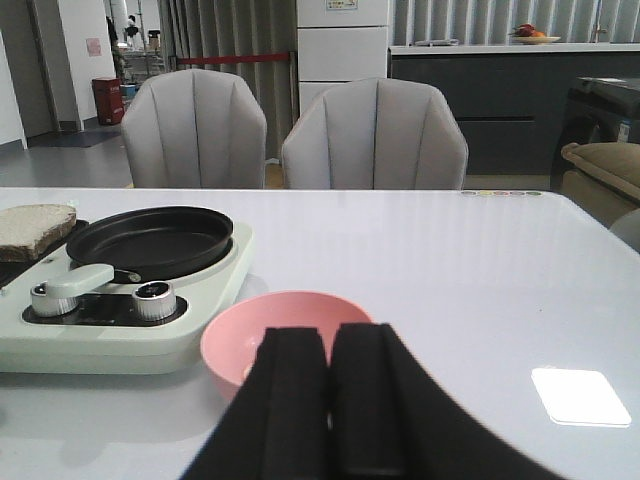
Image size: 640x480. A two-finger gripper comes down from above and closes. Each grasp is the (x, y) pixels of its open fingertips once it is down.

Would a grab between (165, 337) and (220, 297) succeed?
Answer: No

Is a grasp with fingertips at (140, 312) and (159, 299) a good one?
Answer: No

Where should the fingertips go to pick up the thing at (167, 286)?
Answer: [[119, 313], [190, 300]]

